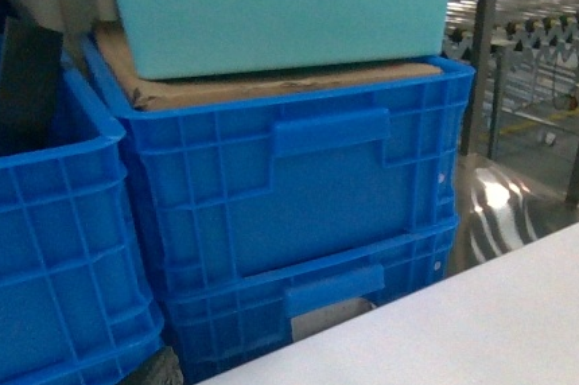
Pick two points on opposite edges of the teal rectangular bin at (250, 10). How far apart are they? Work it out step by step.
Real size ≈ 29.4 cm
Edge pixels: (120, 10), (445, 10)
Apparent size = 445 − 120 = 325 px
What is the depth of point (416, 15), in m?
0.523
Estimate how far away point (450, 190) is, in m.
0.569
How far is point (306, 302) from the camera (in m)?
0.506
